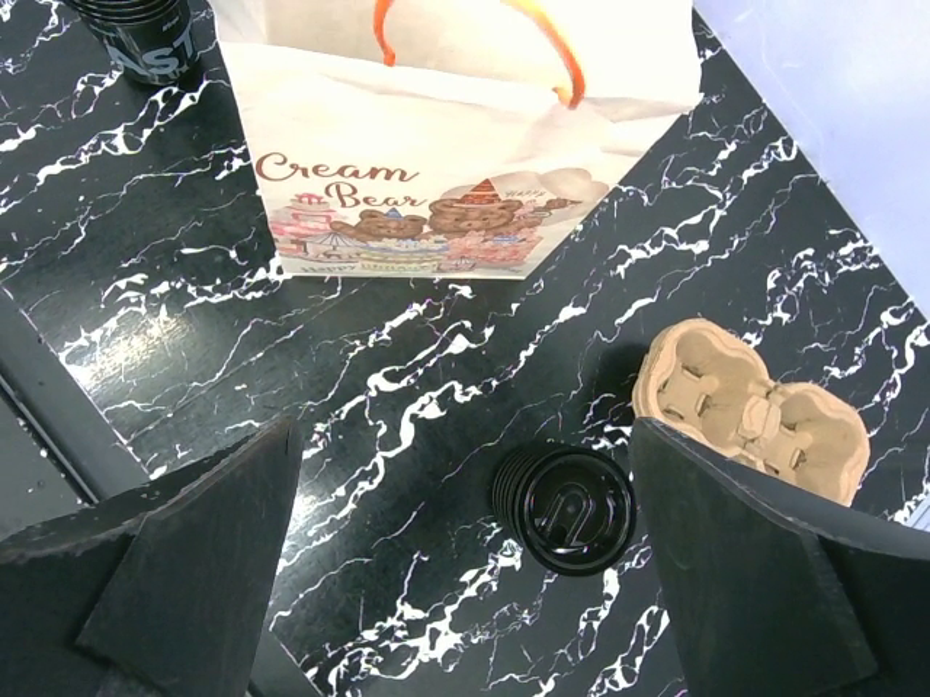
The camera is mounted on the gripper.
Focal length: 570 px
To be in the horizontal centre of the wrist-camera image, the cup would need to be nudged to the right.
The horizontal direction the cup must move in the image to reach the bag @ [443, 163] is right.
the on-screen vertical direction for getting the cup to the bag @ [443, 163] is down
